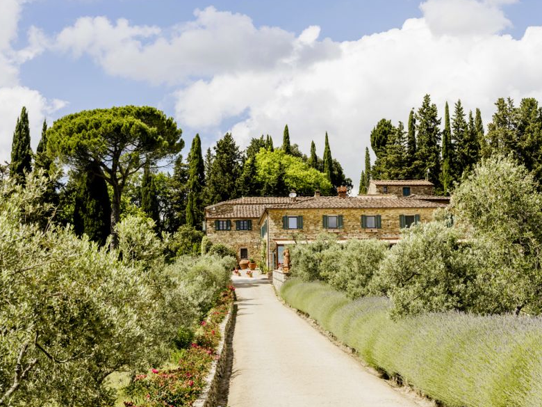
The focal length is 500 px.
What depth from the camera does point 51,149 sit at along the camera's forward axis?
38.4 m

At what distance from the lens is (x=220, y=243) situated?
50.1m

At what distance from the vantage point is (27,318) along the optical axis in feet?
15.1

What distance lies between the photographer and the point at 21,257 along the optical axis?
4.60 m

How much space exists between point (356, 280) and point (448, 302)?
629 centimetres

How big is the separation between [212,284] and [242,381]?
42.5 ft

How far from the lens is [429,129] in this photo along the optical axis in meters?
64.6

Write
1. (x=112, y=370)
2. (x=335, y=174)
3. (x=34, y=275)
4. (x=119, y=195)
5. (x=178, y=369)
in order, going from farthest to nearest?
1. (x=335, y=174)
2. (x=119, y=195)
3. (x=178, y=369)
4. (x=112, y=370)
5. (x=34, y=275)

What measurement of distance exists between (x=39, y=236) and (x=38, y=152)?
135 feet

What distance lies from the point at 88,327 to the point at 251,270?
141ft

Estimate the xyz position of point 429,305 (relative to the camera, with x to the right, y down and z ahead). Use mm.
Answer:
(3798, 2443, 11980)

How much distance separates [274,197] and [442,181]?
2057cm

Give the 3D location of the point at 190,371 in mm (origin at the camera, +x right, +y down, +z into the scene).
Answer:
(-1687, 3499, 10342)

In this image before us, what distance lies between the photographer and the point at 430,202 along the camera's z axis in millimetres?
43917

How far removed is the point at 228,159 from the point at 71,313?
62.1 metres

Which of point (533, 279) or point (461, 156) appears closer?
point (533, 279)

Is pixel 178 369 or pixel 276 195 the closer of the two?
pixel 178 369

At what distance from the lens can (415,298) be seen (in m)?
12.0

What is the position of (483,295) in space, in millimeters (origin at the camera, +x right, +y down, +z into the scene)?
(5166, 2231, 12207)

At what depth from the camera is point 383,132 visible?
2888 inches

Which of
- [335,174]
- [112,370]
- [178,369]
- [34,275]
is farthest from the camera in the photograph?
[335,174]

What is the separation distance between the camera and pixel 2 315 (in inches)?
178

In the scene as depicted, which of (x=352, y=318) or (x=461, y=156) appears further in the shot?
(x=461, y=156)
